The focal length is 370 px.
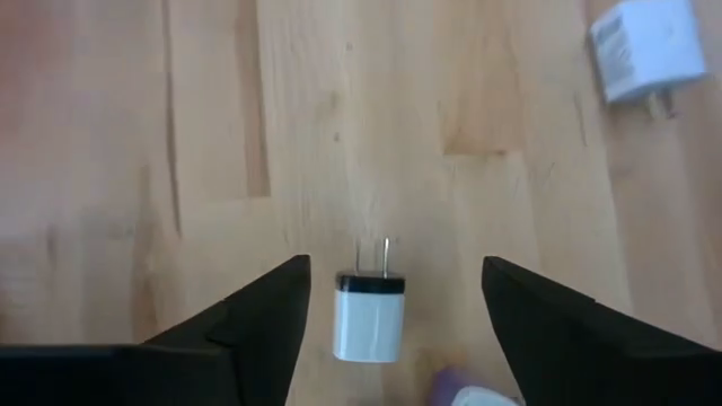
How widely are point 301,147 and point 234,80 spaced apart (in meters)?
0.052

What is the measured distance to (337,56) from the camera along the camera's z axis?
0.204 meters

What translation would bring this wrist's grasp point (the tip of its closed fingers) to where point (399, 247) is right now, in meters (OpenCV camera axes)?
(0.008, 0.002, 0.077)

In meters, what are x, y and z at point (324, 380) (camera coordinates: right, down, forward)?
(-0.019, 0.083, 0.172)

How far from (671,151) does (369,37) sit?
0.189 meters

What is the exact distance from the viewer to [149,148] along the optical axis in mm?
186

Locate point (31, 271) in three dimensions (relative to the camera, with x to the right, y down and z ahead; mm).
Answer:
(-158, 31, 171)

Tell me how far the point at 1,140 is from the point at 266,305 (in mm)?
201

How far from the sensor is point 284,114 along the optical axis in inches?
7.69

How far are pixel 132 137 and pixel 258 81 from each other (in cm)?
7.1

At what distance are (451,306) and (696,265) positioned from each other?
142mm

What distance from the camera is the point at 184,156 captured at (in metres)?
0.187

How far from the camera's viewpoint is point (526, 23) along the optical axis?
219 millimetres

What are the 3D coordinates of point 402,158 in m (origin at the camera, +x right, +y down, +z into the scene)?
(0.020, -0.025, 0.196)

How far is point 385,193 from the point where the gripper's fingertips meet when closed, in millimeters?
86

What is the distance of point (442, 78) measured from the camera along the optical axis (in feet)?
0.679

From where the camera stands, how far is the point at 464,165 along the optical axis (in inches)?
7.81

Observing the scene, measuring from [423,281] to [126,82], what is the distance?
187 mm

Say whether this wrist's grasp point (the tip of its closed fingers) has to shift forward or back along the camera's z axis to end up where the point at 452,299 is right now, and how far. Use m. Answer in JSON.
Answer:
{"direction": "forward", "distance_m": 0.076}

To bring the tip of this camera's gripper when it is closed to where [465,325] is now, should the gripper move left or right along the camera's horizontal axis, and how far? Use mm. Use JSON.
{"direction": "right", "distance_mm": 41}

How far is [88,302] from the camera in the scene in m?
0.170

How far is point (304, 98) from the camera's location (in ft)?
0.649
